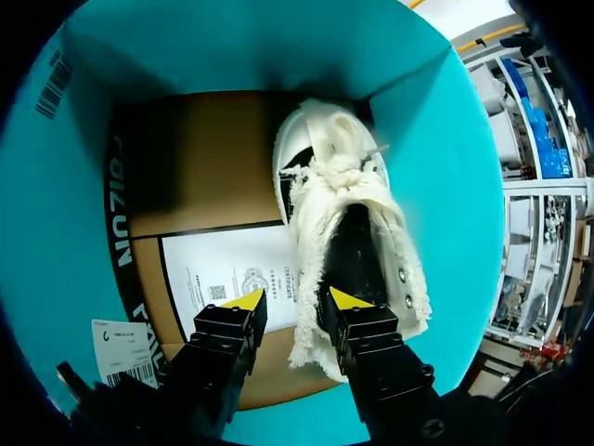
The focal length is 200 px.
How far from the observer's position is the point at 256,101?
0.551ft

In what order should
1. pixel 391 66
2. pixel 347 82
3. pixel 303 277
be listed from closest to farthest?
pixel 303 277 < pixel 391 66 < pixel 347 82

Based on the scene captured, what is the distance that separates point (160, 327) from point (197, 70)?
0.243 meters

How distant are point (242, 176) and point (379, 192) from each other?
4.67 inches

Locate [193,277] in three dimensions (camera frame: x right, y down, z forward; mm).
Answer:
(-95, 51, 156)

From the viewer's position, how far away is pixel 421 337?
0.453ft

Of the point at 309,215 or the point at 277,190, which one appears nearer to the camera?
the point at 309,215

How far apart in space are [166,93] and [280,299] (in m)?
0.234

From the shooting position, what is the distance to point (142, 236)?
13.8 cm

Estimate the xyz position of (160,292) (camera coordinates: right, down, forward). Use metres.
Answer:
(-0.131, 0.068, 0.144)

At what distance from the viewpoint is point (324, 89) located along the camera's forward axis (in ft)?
0.572

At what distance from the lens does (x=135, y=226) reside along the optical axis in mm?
136

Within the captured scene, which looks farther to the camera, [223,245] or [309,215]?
[223,245]

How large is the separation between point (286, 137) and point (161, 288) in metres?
0.173

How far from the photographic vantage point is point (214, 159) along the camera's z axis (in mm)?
159

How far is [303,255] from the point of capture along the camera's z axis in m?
0.105

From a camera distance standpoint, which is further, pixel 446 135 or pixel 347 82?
pixel 347 82

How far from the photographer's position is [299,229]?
4.45 inches

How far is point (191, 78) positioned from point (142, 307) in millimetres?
212

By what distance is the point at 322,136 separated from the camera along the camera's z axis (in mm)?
119

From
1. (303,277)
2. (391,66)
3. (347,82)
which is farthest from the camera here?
(347,82)

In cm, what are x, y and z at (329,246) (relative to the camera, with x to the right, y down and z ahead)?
(1.7, 1.4, 10.8)

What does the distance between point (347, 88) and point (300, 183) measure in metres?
0.140
